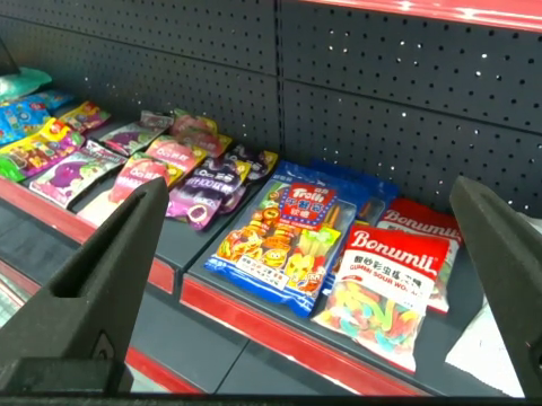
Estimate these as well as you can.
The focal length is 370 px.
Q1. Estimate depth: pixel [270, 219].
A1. Close to 55.7 cm.

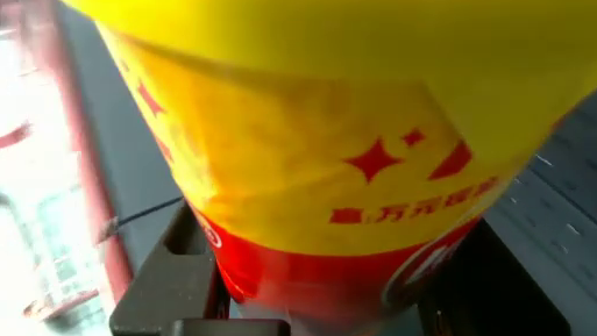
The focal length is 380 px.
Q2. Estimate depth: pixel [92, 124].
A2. Close to 35.5 cm.

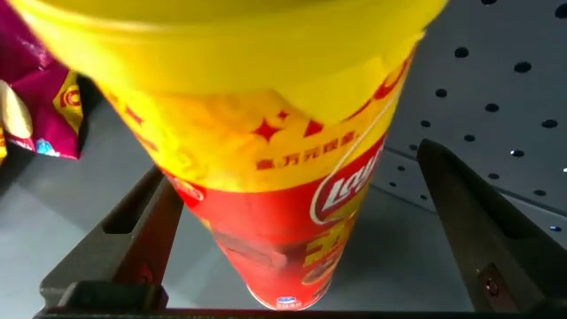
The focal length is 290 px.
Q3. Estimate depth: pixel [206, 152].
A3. Close to 4.7 cm.

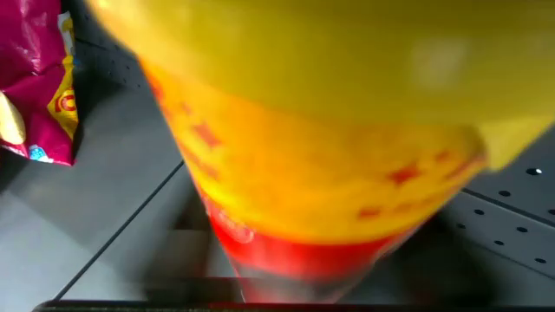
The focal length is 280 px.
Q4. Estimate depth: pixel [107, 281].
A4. Close to 20.8 cm.

